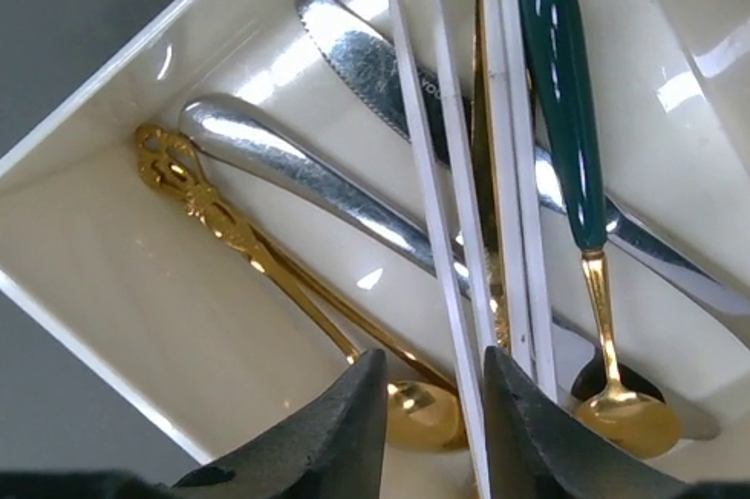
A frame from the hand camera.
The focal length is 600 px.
In the pointing direction, the distance still to close between the jaws and the pale chopstick at (469, 384) is 1.1 inches.
The silver knife at (360, 55) appears at a camera distance of 6.9 inches.
Seen from the wrist camera, the silver knife at (360, 55) is offset from the fingertips by 0.9 inches to the left.
The teal-handled gold spoon at (628, 418) lies to the gripper's right.
The ornate gold spoon at (424, 410) is located 2.9 inches from the end effector's fingertips.
